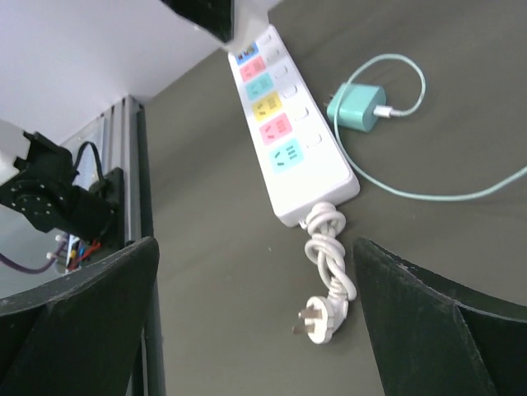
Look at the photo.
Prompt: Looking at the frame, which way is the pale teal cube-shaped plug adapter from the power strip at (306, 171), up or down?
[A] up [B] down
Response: [A] up

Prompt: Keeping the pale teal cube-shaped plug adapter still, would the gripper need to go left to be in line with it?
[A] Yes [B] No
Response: [B] No

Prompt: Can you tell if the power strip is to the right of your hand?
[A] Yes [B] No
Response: [A] Yes

